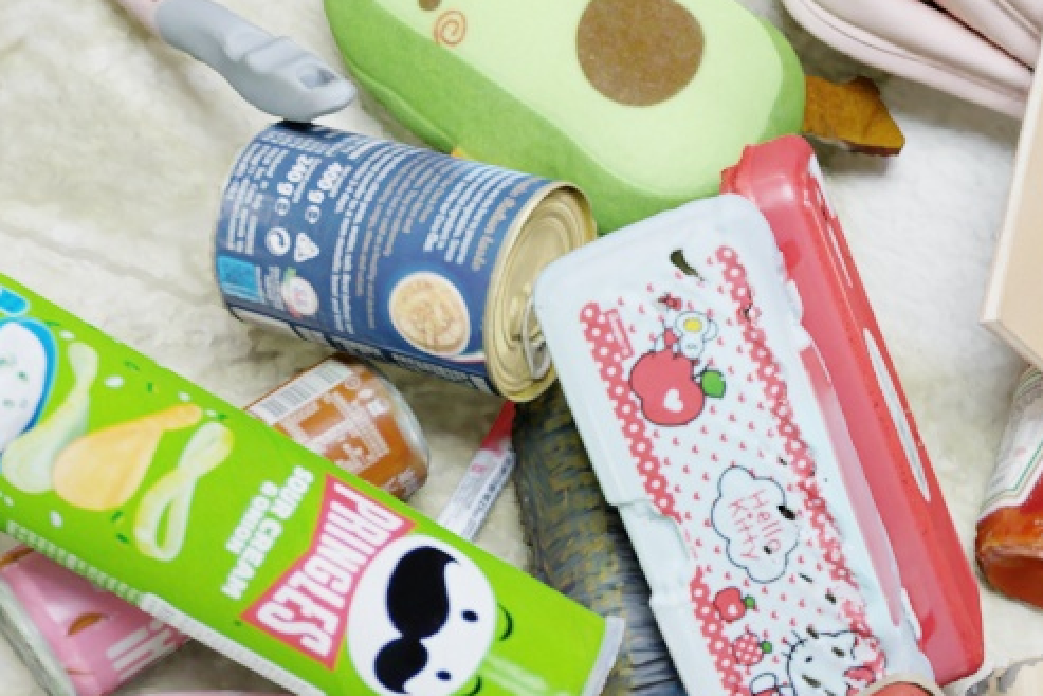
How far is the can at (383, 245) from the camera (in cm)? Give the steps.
Edge pixels: (248, 143), (591, 241)
Real span ~ 12.1 cm
Apparent span = sqrt((591 - 248)**2 + (241 - 143)**2) = 357 px
Focal length ~ 1940 px
Distance from the camera = focal length * real span / apparent span = 1940 * 12.1 / 357 = 65.8 cm
